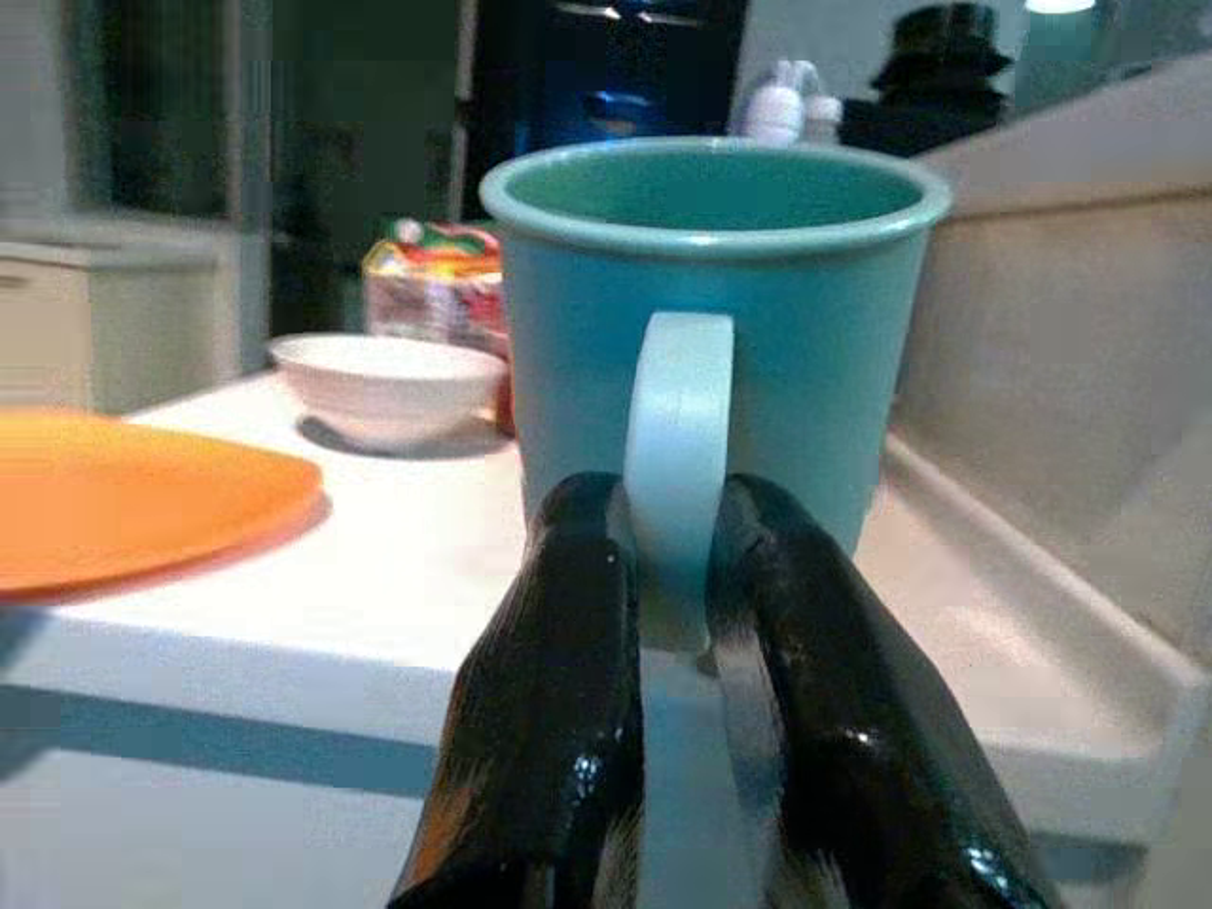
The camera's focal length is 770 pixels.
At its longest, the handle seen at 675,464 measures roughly 5 cm.
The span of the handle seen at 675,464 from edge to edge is 1 cm.
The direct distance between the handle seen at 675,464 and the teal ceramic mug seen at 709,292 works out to 3 cm.
